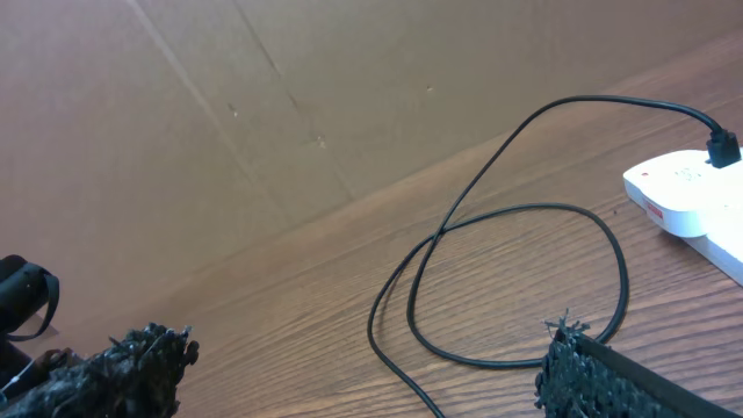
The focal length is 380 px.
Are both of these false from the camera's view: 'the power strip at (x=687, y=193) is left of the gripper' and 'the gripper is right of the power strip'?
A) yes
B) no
A
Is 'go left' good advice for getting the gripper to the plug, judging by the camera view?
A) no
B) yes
A
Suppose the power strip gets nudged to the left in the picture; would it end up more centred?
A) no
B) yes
B
